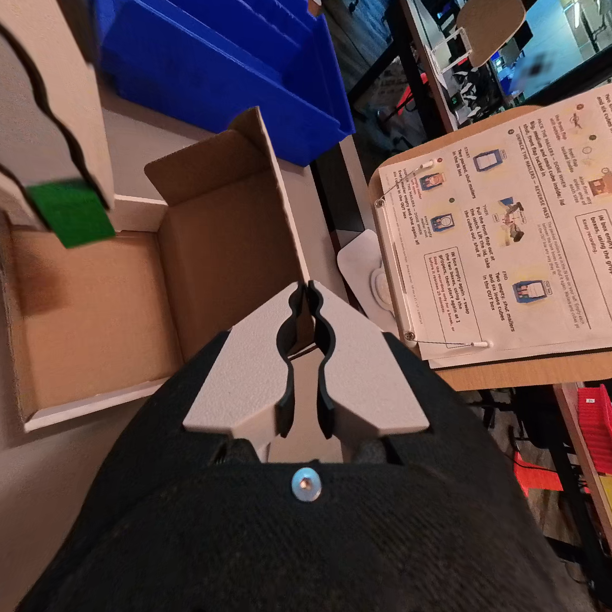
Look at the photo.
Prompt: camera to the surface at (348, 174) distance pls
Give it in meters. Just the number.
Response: 0.537

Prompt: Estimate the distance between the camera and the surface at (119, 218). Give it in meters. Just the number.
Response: 0.225

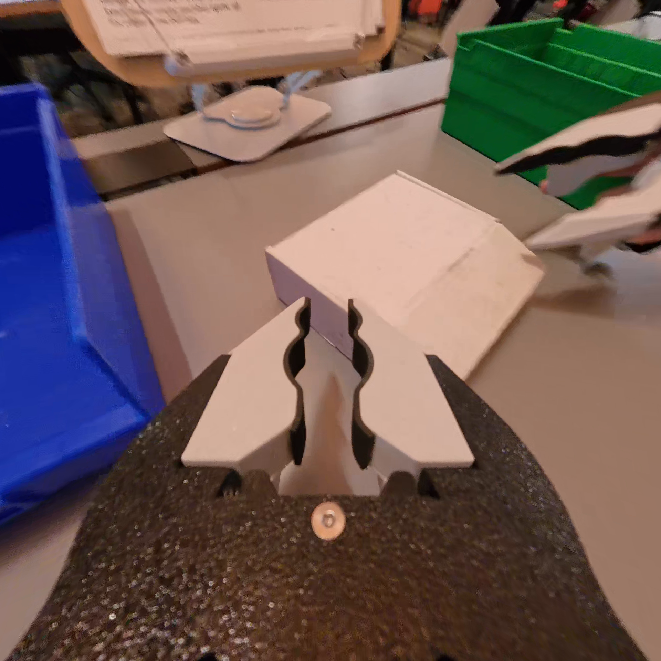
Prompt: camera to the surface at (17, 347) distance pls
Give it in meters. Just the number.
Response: 0.206

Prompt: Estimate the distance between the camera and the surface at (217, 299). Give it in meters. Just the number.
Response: 0.240

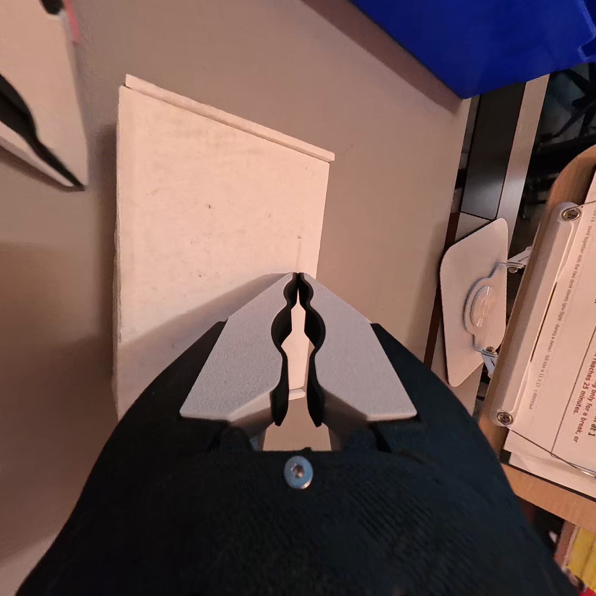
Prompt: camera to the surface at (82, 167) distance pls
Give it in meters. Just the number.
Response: 0.121

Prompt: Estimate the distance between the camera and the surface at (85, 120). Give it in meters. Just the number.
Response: 0.131

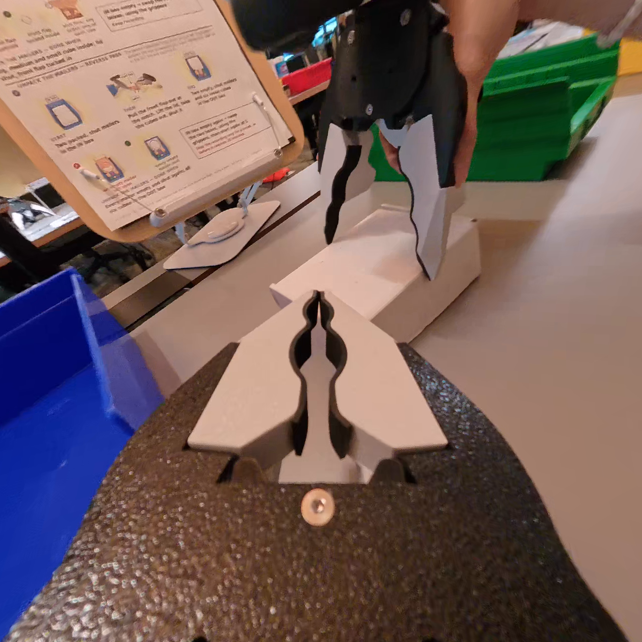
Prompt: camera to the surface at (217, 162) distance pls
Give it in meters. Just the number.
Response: 0.379

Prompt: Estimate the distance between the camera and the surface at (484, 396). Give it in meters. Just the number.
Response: 0.178

